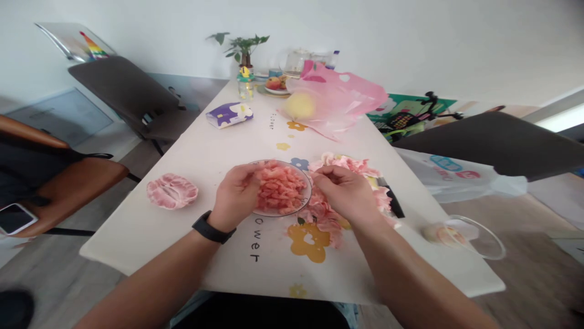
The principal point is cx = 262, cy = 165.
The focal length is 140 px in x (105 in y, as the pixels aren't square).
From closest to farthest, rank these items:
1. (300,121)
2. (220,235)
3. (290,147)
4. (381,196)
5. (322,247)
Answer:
(220,235) → (322,247) → (381,196) → (290,147) → (300,121)

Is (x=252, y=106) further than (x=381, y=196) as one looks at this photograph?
Yes

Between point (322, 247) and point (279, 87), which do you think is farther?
point (279, 87)

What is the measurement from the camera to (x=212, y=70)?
105.0 centimetres

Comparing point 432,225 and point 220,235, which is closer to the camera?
point 220,235

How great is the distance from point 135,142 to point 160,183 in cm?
163.3

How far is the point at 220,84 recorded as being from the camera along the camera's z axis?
1.128 meters

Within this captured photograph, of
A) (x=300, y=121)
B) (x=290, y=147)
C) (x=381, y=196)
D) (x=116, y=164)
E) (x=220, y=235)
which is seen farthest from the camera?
(x=116, y=164)

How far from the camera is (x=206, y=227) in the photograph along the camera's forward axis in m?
0.218

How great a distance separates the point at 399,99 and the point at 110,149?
254.1 centimetres

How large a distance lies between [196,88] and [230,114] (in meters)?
0.972

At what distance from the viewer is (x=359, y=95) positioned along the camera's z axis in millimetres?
441

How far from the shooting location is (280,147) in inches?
20.03

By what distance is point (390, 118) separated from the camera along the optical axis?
1333 mm

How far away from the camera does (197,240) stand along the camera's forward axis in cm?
21.1

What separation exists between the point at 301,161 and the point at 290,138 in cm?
14.8

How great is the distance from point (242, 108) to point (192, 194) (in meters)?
0.475

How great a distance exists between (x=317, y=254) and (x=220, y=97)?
93.8 centimetres

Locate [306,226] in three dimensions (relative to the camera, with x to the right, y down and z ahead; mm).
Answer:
(99, 183, 320)

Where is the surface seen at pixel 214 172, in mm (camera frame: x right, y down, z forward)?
(-134, 29, 394)

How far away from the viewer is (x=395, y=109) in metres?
1.222

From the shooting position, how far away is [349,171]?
0.743 feet

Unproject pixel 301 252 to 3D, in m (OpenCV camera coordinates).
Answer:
(0.079, 0.234, 0.286)
